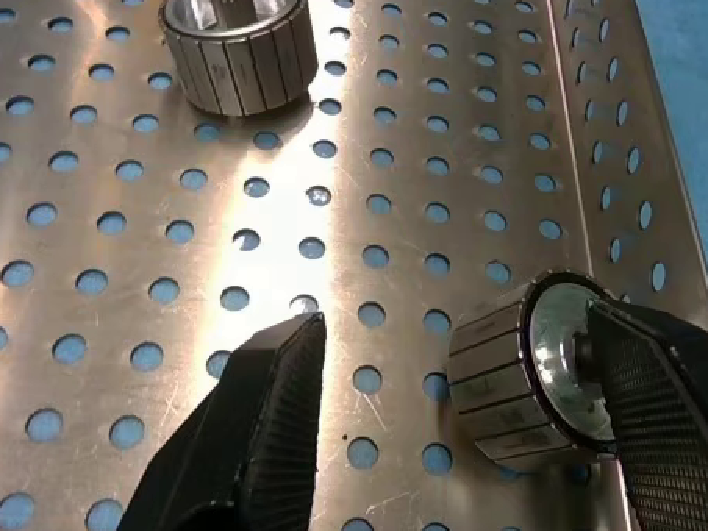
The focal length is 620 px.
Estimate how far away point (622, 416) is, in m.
0.091
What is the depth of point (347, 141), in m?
0.177
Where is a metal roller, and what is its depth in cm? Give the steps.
Pixel: (238, 35)
Edge pixels: (176, 63), (309, 17)
Apparent size = sqrt((309 - 176)**2 + (63 - 17)**2) = 141 px
Physical size ~ 3.7 cm
Distance from the camera = focal length * physical size / apparent size = 620 * 3.7 / 141 = 16.3 cm
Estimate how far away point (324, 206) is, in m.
0.164
